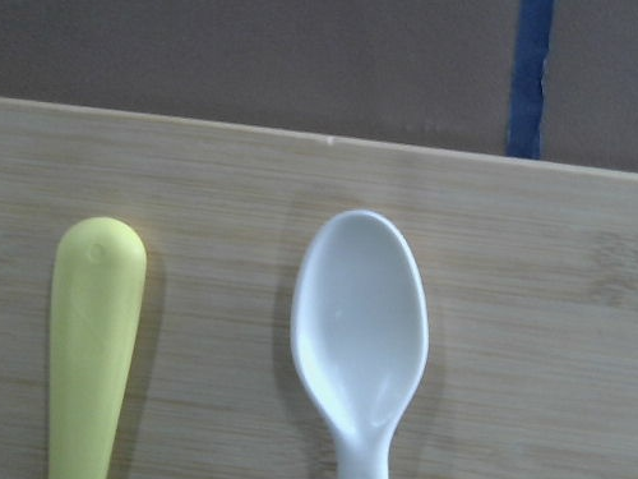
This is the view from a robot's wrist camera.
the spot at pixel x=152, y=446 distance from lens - 161 mm
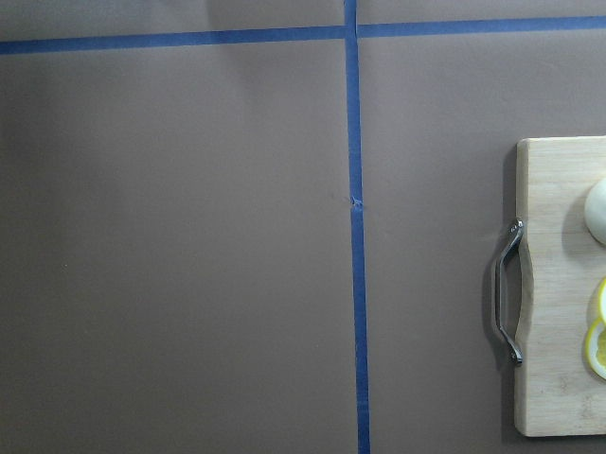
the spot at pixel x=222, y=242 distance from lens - 356 mm
